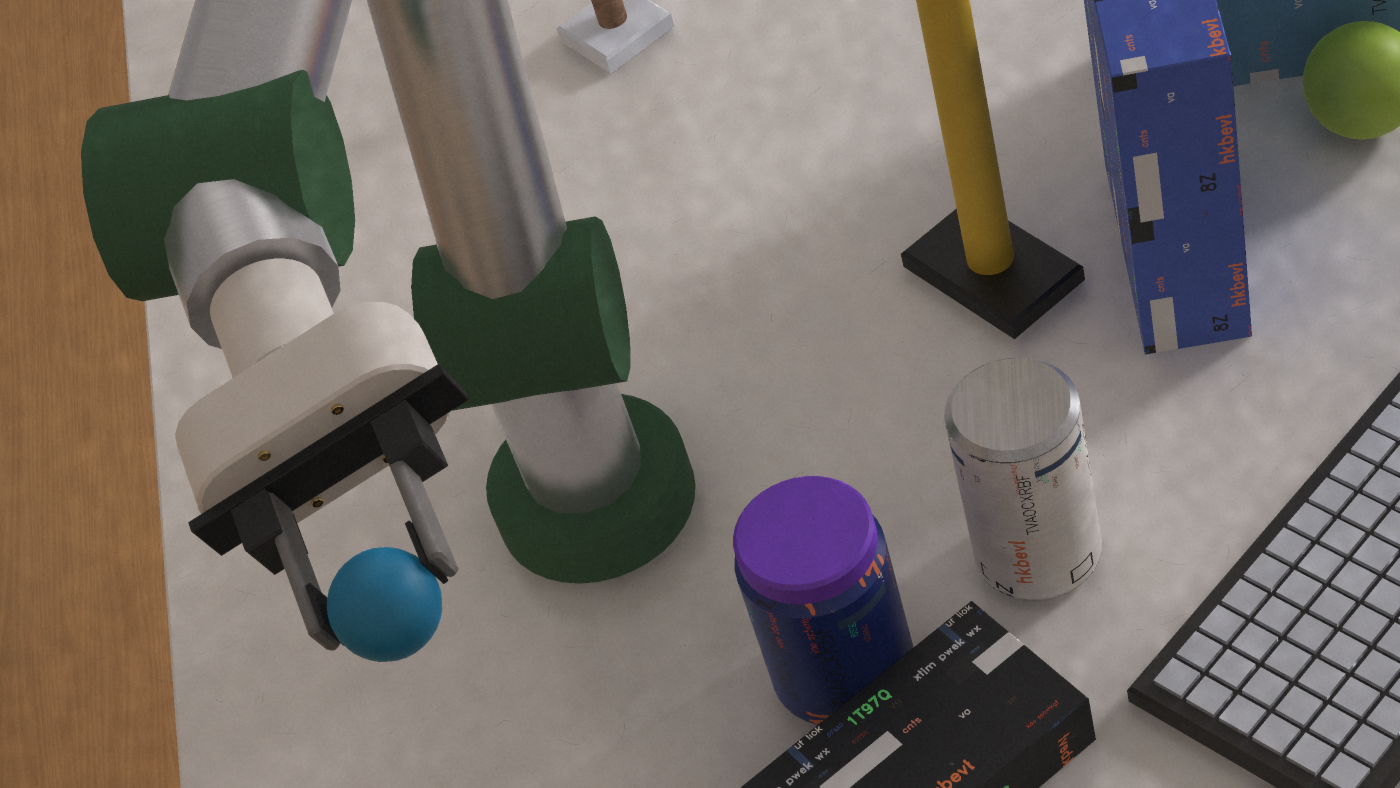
What's farther from the viewpoint: pixel (908, 663) or pixel (562, 198)?
Answer:
pixel (562, 198)
Of the two, the ball at (384, 604) and the can at (1024, 477), which one is farther back?
Answer:
can
is the box at (1173, 166) behind pixel (83, 530) depth-wise
(Y/N)
Answer:
N
Find the distance between pixel (83, 530) and the box at (1173, 166). Measure in m.
Answer:
1.7
Estimate the distance between the camera and pixel (1352, 694). Measure in m.
Answer:
1.2
Estimate the camera's range to pixel (1237, 580). Measure in m.
Answer:
1.3
Camera-to-pixel (683, 503) range? Measure in m.
Answer:
1.4
